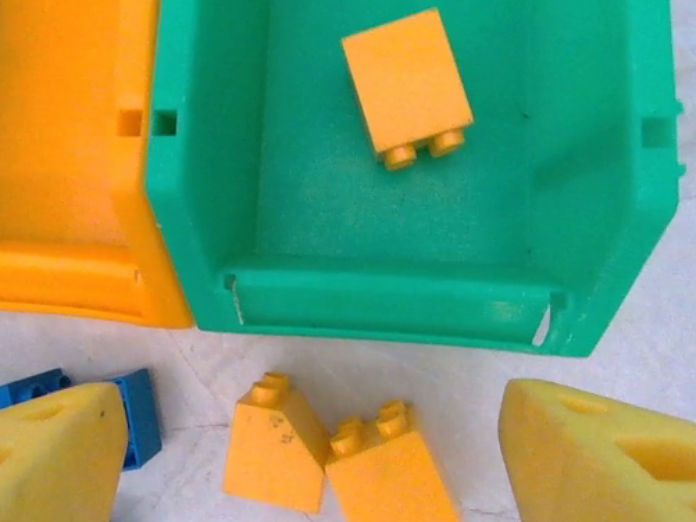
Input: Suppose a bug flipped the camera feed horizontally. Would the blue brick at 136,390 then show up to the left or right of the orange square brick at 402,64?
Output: Right.
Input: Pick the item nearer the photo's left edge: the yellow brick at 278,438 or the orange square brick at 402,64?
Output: The yellow brick.
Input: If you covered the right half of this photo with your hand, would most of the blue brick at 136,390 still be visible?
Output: Yes.
